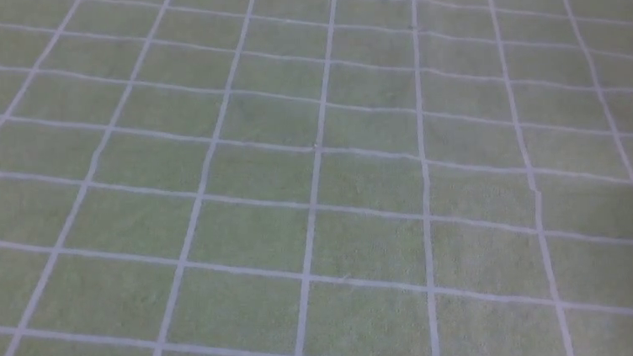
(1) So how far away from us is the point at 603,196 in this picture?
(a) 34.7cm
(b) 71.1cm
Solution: a
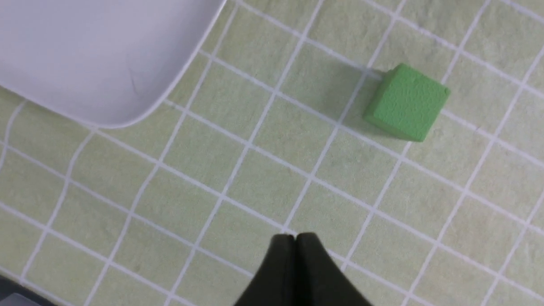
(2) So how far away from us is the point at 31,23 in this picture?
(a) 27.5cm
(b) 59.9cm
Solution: a
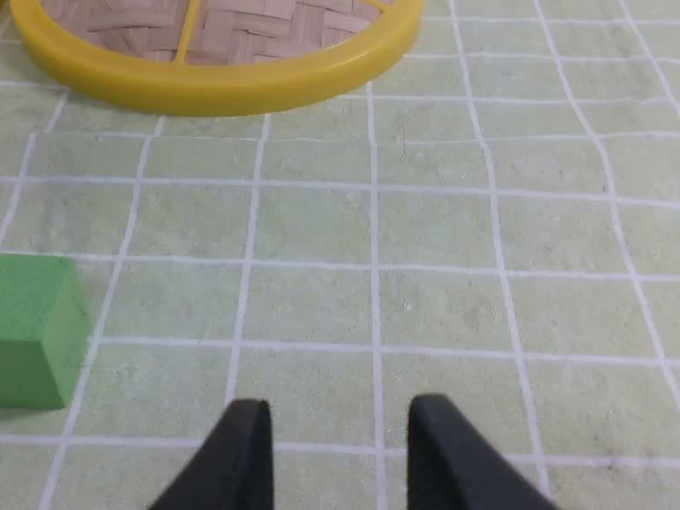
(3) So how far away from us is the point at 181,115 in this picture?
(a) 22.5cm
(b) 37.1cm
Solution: b
